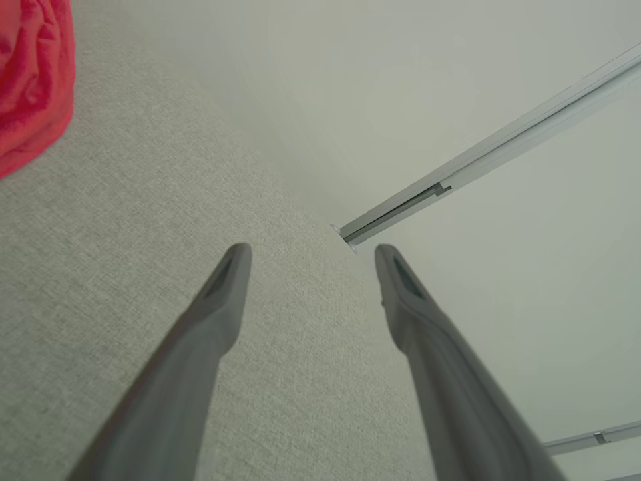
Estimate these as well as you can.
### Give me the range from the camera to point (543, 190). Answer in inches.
It's 26.8 inches away.

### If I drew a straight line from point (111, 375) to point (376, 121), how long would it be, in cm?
Approximately 61.5 centimeters.

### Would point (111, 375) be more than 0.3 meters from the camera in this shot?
No.

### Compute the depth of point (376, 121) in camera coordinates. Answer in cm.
It's 64.9 centimeters away.

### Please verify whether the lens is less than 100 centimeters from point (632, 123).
Yes.

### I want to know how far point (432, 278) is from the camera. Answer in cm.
Close to 84.1 centimeters.

